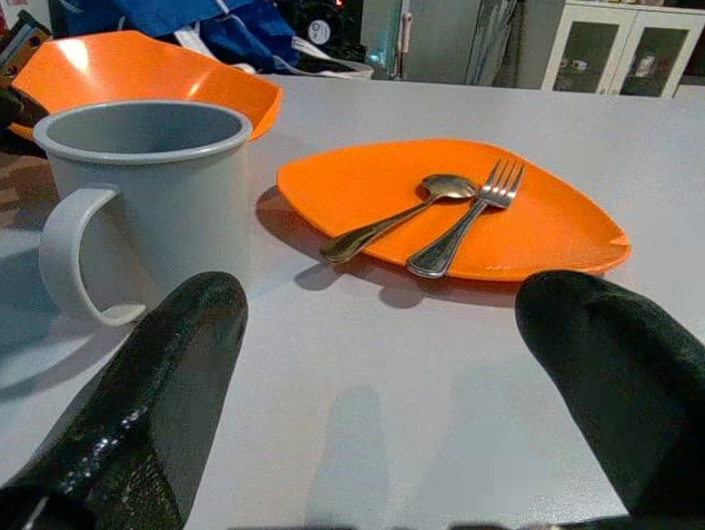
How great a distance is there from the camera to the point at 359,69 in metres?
0.79

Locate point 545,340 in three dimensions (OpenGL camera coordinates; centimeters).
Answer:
(4.1, -1.6, -9.6)

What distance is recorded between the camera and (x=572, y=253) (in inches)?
10.52

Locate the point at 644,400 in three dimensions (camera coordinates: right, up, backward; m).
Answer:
(0.044, -0.020, -0.068)

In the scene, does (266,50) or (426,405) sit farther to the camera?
(266,50)

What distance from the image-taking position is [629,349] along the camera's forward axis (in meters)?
0.07

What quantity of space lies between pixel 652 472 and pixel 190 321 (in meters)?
0.07

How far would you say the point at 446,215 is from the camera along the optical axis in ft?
1.00

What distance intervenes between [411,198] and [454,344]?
14.6 centimetres

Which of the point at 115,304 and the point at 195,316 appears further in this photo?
the point at 115,304

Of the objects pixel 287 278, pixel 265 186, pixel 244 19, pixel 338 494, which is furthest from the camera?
pixel 244 19

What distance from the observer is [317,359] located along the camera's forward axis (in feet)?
0.62

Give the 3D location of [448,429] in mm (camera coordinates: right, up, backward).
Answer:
(35, -60, -164)

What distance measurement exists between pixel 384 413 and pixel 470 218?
0.15 m

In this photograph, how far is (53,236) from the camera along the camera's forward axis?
0.14 metres

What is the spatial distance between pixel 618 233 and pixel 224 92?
12.51 inches

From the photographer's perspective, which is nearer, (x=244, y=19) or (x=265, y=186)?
(x=265, y=186)

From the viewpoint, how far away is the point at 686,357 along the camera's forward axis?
0.211 feet

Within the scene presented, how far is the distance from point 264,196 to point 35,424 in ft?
0.65

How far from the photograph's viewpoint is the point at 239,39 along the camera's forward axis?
0.76 meters

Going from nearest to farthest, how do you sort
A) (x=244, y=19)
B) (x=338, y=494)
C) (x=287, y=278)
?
(x=338, y=494) → (x=287, y=278) → (x=244, y=19)

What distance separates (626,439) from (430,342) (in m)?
0.13

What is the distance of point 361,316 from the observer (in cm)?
21.4
